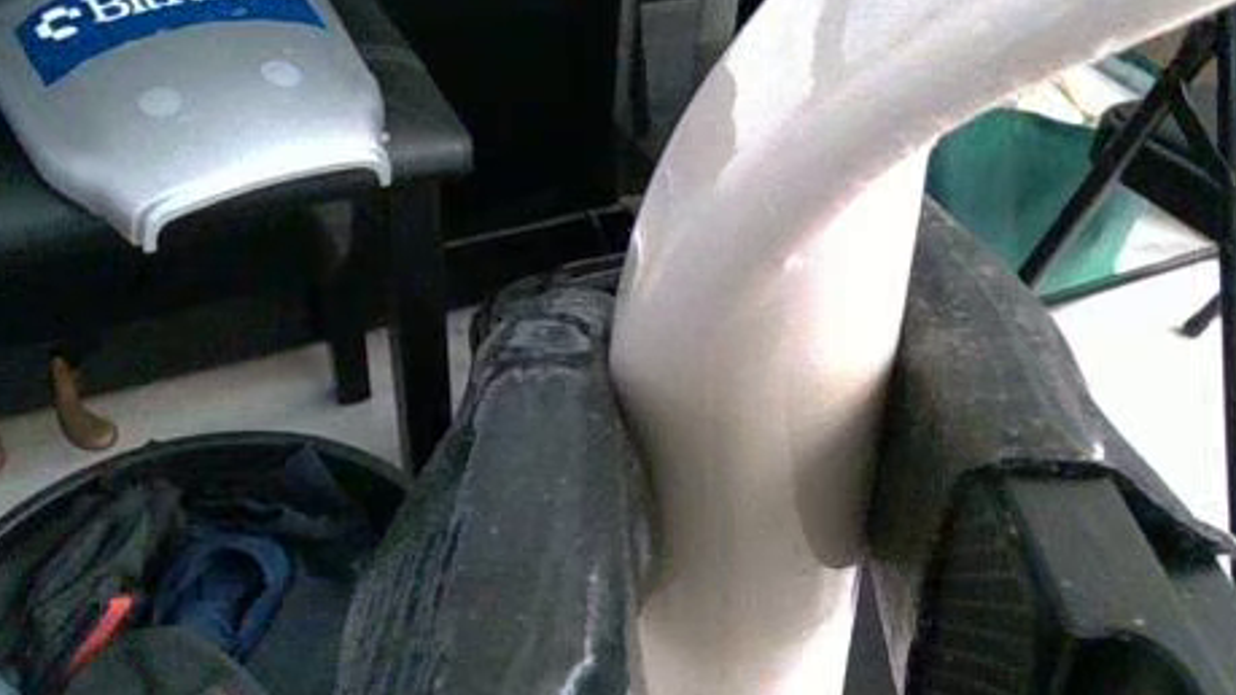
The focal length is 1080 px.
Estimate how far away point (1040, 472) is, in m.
0.062
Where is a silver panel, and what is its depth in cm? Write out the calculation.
Pixel: (173, 52)
Endpoints: (7, 118), (343, 19)
Size in pixels = sqrt((343 - 7)**2 + (118 - 19)**2) = 350 px
True size ~ 17.1 cm
Distance = focal length * true size / size in pixels = 1080 * 17.1 / 350 = 52.8 cm
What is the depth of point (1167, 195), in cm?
77.2
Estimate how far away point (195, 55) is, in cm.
52.0
